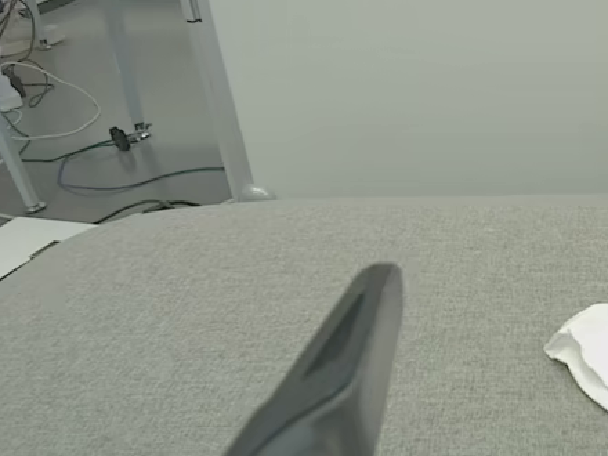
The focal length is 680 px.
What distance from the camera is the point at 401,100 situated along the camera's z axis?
2.191 ft

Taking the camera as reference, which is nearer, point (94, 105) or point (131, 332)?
point (131, 332)

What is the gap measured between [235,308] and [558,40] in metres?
0.396

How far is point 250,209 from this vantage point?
19.41 inches

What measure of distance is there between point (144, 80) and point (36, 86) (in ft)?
1.020

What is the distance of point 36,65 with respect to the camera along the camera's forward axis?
2361mm

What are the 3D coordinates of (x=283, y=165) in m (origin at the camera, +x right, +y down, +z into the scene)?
(-0.018, -0.067, 0.758)

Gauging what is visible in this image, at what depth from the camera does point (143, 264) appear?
1.441ft

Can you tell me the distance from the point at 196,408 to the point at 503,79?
1.452ft

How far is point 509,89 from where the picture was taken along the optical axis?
2.036 ft

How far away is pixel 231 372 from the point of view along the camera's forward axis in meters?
0.324

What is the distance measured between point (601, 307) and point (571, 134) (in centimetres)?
37.6

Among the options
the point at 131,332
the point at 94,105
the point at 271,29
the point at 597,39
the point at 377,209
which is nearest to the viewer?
the point at 131,332

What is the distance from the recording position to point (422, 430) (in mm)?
263

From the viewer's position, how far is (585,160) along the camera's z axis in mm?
628

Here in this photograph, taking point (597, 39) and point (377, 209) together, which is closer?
point (377, 209)

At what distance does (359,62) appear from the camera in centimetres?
66.4

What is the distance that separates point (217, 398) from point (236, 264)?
0.116 meters

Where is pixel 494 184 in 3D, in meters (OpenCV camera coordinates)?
(0.192, -0.046, 0.677)

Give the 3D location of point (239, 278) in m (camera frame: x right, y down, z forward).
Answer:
(-0.033, 0.028, 0.398)

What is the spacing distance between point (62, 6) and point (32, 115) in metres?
1.296

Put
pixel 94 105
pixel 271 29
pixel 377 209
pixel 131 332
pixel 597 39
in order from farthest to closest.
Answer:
1. pixel 94 105
2. pixel 271 29
3. pixel 597 39
4. pixel 377 209
5. pixel 131 332
